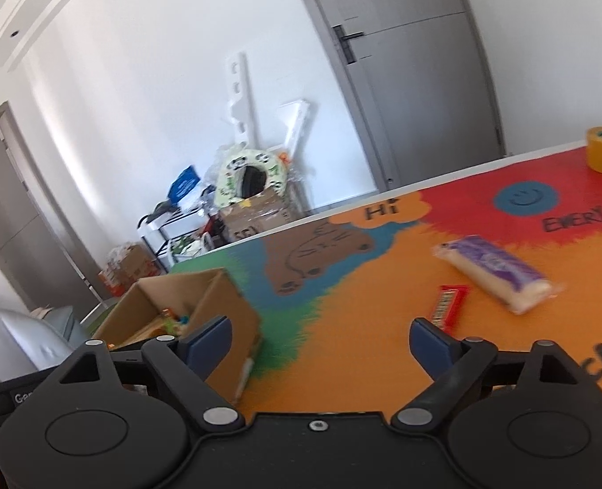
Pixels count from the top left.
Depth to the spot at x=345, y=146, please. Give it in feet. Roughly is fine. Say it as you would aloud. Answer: Six feet
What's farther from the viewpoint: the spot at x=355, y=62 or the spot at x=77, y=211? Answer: The spot at x=77, y=211
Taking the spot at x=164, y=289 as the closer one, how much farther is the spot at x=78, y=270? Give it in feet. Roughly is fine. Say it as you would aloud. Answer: Seven feet
